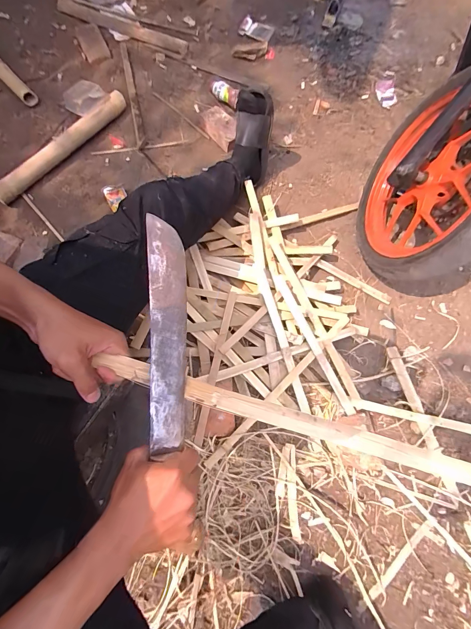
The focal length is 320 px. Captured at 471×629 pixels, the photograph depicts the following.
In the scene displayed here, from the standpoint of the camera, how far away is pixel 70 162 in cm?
109.0

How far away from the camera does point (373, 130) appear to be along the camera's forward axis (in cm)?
117.0

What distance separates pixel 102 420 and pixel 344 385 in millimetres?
593

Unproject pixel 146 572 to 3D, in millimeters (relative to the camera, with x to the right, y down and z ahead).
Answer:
(-208, 599, 695)

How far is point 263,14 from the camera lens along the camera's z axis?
1400 mm

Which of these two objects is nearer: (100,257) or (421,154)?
(100,257)

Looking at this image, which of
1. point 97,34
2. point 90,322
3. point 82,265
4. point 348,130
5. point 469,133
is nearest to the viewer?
point 90,322

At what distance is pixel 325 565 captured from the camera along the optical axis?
0.72 meters

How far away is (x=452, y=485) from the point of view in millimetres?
776

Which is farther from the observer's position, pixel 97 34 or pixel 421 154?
pixel 97 34

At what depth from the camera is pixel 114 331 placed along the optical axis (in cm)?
36.6

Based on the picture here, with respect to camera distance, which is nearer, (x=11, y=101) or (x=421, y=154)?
(x=421, y=154)

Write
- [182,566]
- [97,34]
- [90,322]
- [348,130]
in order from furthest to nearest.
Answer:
[97,34], [348,130], [182,566], [90,322]

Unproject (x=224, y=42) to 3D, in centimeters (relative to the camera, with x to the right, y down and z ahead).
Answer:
(-4.9, -105.8, 130.7)

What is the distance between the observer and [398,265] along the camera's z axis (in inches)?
31.78

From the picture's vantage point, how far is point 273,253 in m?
0.92

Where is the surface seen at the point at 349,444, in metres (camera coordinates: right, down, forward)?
(0.130, 0.150, 0.364)

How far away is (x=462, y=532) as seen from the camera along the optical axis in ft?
2.45

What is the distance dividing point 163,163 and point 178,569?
1162mm

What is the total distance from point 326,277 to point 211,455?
60.0 centimetres

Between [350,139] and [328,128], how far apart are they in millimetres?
90

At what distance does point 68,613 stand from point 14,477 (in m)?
0.26

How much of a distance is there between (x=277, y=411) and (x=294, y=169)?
0.97m
